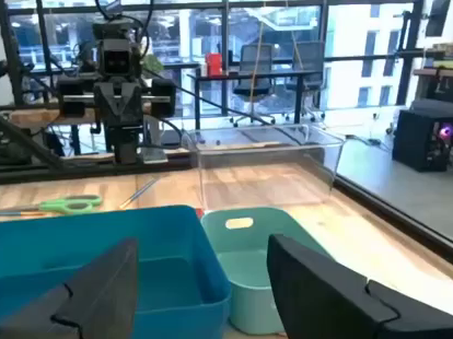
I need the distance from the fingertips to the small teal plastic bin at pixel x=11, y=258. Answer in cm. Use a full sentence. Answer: The straight-line distance between the gripper tips and the small teal plastic bin at pixel x=11, y=258 is 37.1 cm.
